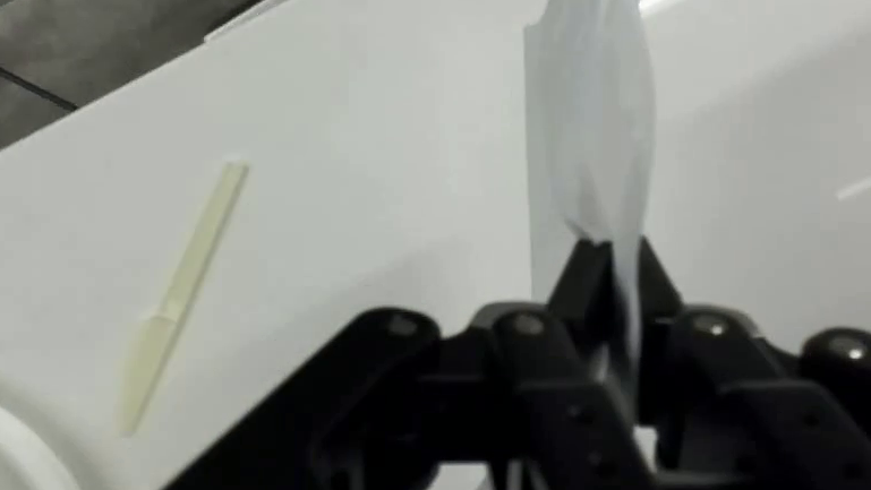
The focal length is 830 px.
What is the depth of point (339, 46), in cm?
37.6
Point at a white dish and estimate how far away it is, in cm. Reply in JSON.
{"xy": [40, 466], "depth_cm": 39.2}
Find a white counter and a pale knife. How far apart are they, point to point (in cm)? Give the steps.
White counter: pixel (383, 137), depth ≈ 38.6 cm
Pale knife: pixel (188, 284), depth ≈ 39.4 cm
Gap in the image plane ≈ 11.6 cm
Depth gap = 39.4 - 38.6 = 0.8 cm
Straight-line distance = √(gap in the image plane² + depth gap²) = √(11.6² + 0.8²) = 11.6 cm
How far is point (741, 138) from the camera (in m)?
0.399
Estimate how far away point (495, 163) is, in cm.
39.3
